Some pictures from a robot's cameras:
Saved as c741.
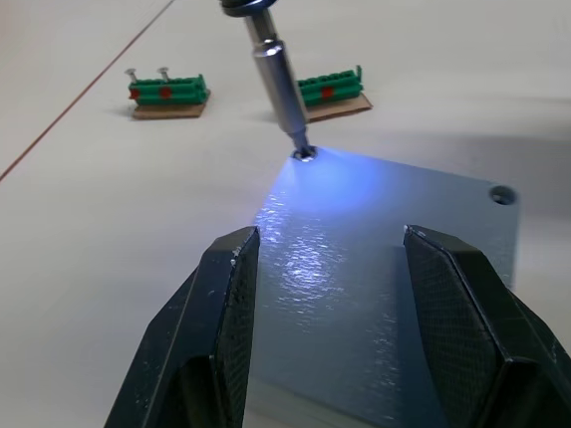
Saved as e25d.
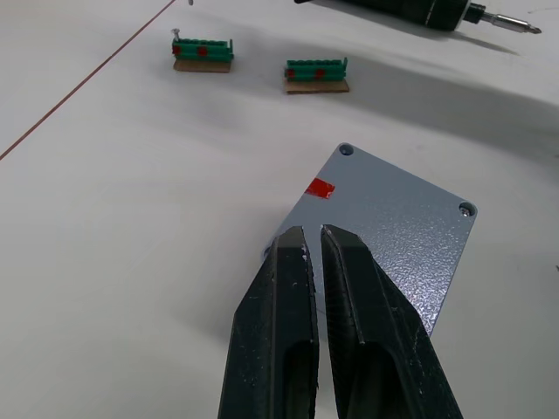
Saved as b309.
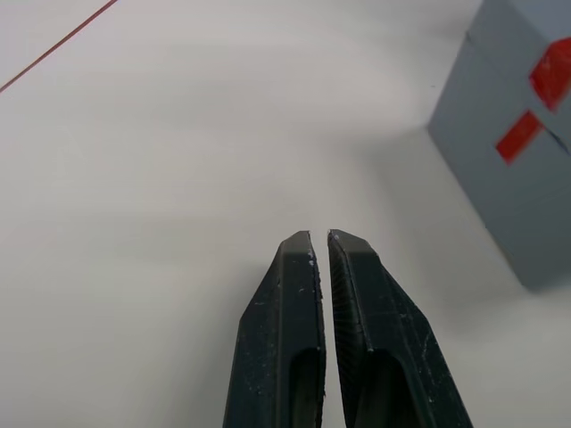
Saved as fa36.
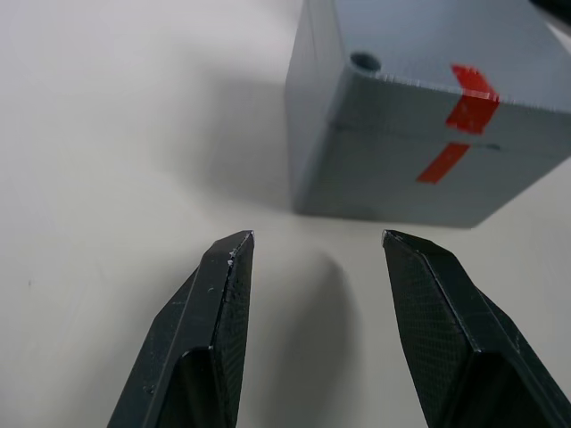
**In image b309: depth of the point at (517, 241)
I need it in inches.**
4.8 inches

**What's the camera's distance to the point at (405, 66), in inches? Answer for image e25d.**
11.8 inches

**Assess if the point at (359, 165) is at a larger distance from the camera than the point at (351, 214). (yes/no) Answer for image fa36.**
No

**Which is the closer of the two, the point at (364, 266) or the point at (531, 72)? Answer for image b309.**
The point at (364, 266)

